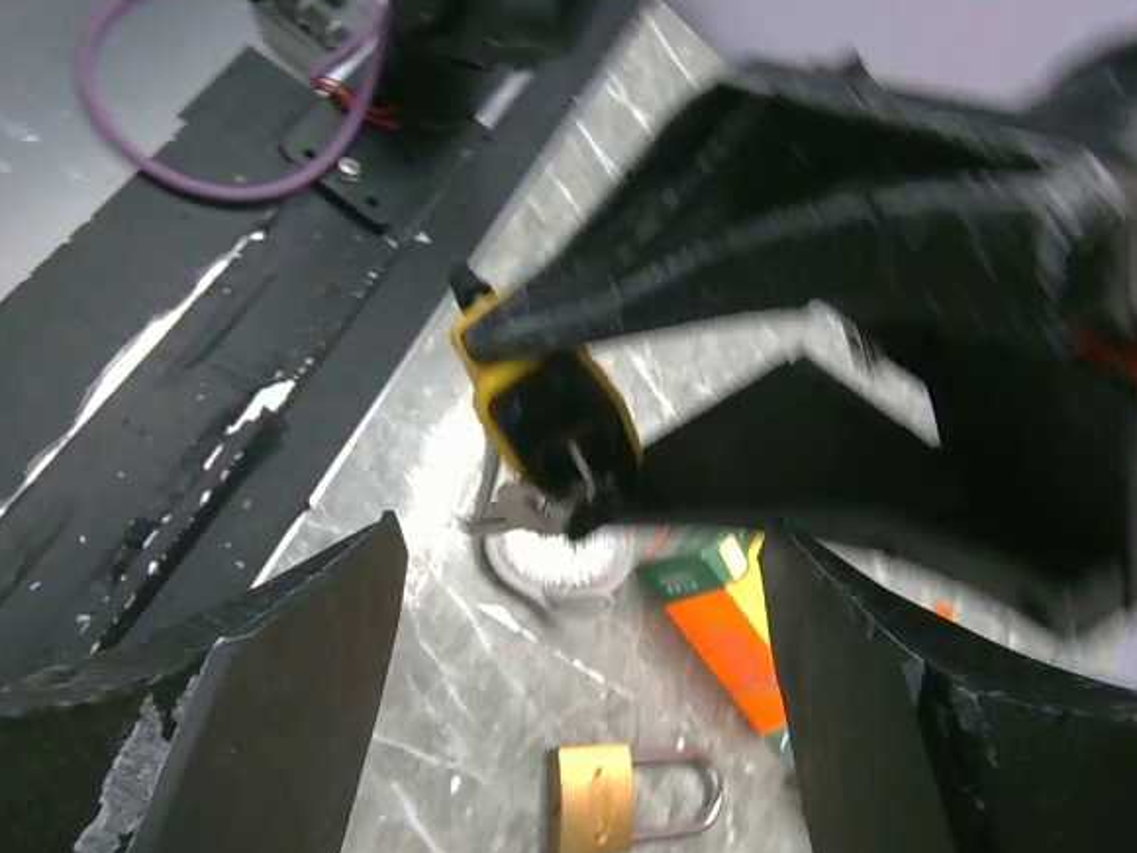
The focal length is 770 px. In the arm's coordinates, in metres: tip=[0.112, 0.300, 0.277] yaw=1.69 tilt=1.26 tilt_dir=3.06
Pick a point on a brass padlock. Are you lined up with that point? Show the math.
Brass padlock: at (589, 777)
Spot straight below the gripper: (299, 639)
Offset right in the picture ≈ 0.153 m
Offset up in the picture ≈ -0.065 m
Picture right, in the arm's axes = (cos(yaw), sin(yaw)) = (cos(1.69), sin(1.69)) = (-0.119, 0.993)
Picture up, in the arm's axes = (-sin(yaw), cos(yaw)) = (-0.993, -0.119)
Move = offset right × picture right + offset up × picture up = 0.153 × (-0.119, 0.993) + (-0.065) × (-0.993, -0.119) = (0.046, 0.160) m
Goal = tip + move = (0.112, 0.300) + (0.046, 0.160) = (0.158, 0.460) m
Distance to move = √(0.046² + 0.160²) = 0.166 m
Lined up (within 0.02 m)? 0.166 ≥ 0.02, so no
